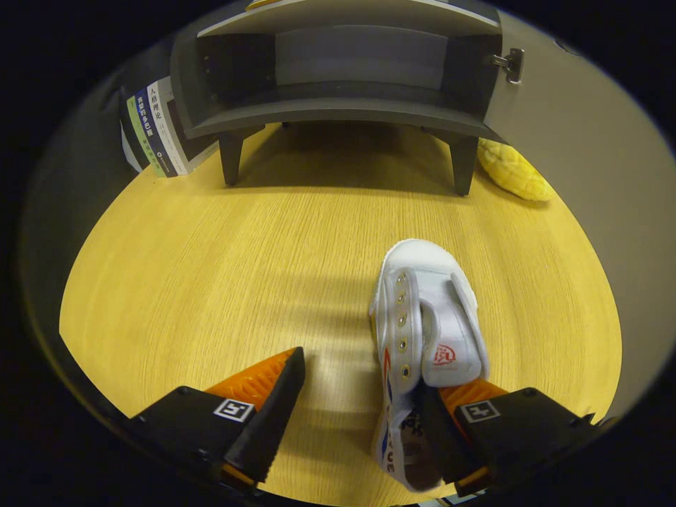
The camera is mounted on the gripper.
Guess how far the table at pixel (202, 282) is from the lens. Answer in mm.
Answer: roughly 218 mm
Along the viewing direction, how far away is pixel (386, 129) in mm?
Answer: roughly 430 mm
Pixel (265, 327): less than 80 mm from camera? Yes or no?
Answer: no
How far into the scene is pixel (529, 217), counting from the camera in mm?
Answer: roughly 260 mm
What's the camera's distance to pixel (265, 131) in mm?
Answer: roughly 451 mm
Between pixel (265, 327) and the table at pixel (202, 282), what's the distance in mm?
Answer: roughly 97 mm
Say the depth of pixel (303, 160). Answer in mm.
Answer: roughly 347 mm
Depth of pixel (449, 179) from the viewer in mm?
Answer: roughly 310 mm
